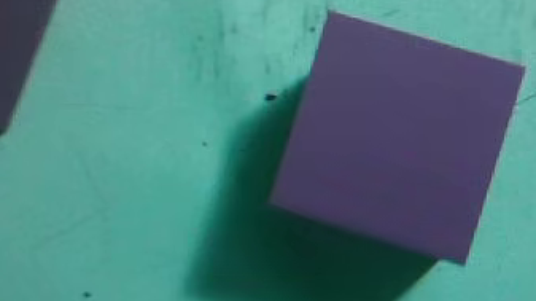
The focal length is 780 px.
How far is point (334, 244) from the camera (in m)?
0.260
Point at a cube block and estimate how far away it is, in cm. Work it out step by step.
Location: (400, 136)
Edge pixels: (299, 106), (495, 167)
Size in pixels = sqrt((495 - 299)^2 + (167 - 106)^2) = 205 px
True size ≈ 5.5 cm
Distance from the camera = focal length * true size / size in pixels = 780 * 5.5 / 205 = 20.9 cm
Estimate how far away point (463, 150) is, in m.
0.209
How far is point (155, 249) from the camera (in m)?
0.262
